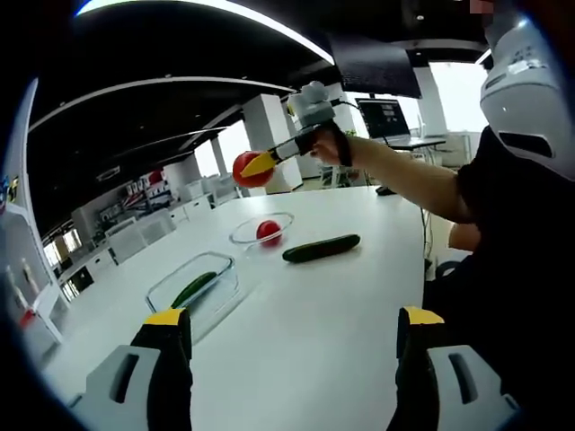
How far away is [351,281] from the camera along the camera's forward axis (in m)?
0.30

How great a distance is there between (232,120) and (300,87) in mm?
2191

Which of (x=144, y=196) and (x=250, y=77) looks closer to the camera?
(x=250, y=77)

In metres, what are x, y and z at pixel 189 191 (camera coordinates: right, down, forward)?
(-1.485, -0.379, 2.391)

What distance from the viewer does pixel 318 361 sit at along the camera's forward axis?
0.591ft

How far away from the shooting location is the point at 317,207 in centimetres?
68.9

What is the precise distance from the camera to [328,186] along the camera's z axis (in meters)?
2.60

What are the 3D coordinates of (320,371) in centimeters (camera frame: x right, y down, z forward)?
(3.1, 17.7, 16.6)

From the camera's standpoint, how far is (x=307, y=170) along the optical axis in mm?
5107

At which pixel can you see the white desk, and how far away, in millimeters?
(341, 305), 256 millimeters

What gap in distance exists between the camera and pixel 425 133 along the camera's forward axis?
318.0 cm

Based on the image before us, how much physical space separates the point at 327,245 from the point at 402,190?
0.18 m

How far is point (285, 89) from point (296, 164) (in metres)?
2.02

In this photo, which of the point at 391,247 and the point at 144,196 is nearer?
the point at 391,247

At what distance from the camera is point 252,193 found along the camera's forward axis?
10.336 ft

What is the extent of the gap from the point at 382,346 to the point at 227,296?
0.29 metres

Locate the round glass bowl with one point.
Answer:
[262,232]

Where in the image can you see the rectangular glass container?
(194, 286)

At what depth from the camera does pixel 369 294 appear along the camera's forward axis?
0.26 meters

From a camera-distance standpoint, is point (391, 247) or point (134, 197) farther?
point (134, 197)
